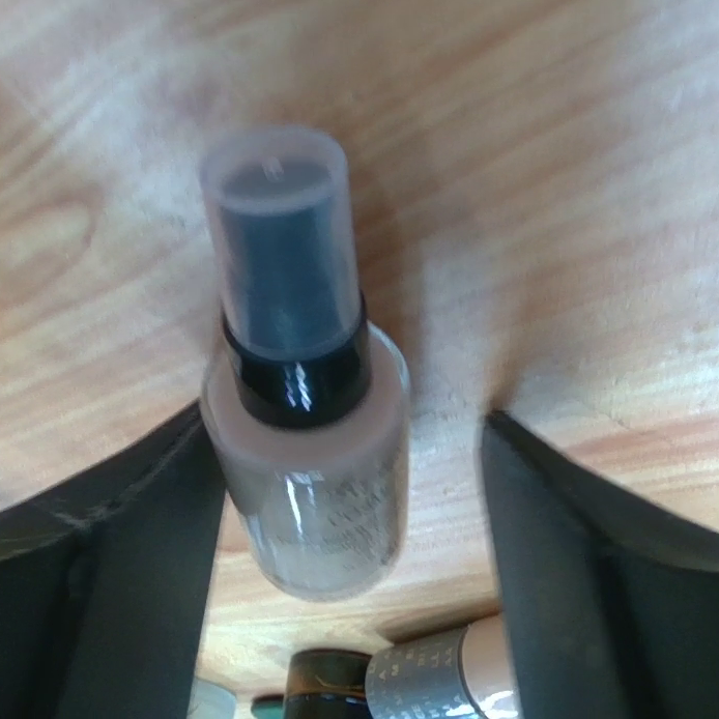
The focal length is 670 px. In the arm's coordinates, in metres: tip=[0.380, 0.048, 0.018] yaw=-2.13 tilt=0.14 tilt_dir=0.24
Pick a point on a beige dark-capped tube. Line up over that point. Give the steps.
Beige dark-capped tube: pixel (304, 423)
Spot straight below the gripper: (356, 420)
Error right in the picture ≈ -0.005 m
Error up in the picture ≈ 0.033 m
Picture right, in the arm's axes = (cos(yaw), sin(yaw)) = (cos(-2.13), sin(-2.13)) = (-0.531, -0.848)
Picture up, in the arm's axes = (-sin(yaw), cos(yaw)) = (0.848, -0.531)
Move = error right × picture right + error up × picture up = -0.005 × (-0.531, -0.848) + 0.033 × (0.848, -0.531) = (0.031, -0.013) m
Target = tip + move = (0.380, 0.048) + (0.031, -0.013) = (0.411, 0.035) m
Distance to move = √(0.031² + (-0.013)²) = 0.034 m
Already lined up (within 0.02 m)? 0.034 ≥ 0.02, so no
